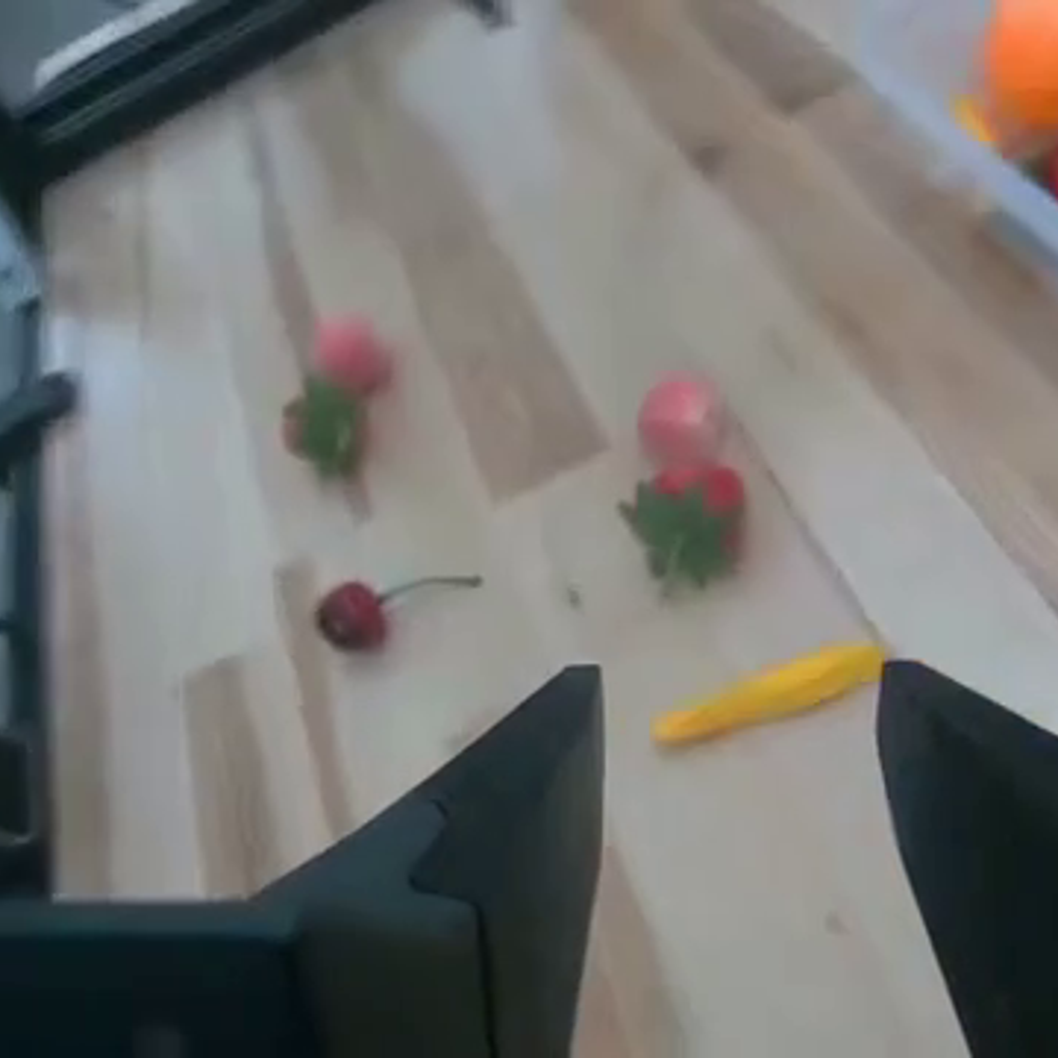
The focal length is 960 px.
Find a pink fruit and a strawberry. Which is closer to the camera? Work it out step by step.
Pink fruit: at (351, 354), depth ≈ 37.8 cm
Strawberry: at (686, 515), depth ≈ 28.2 cm
Depths: 28.2 < 37.8
Closer: strawberry
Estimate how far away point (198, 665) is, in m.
0.346
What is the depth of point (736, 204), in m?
0.389
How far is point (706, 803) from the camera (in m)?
0.266
